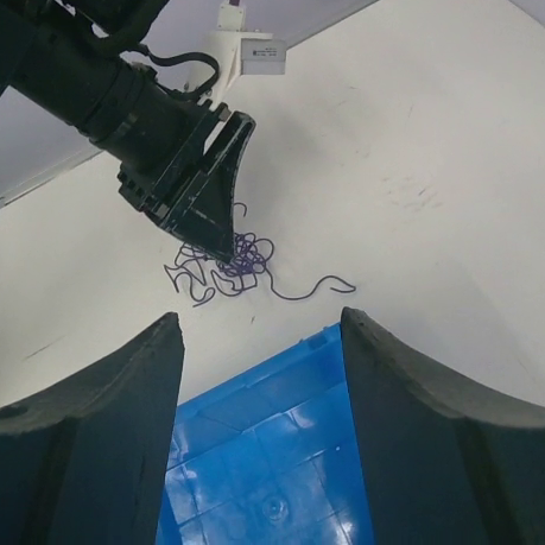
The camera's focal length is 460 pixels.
Are my fingertips within 100mm of the blue plastic tray at 263,468? no
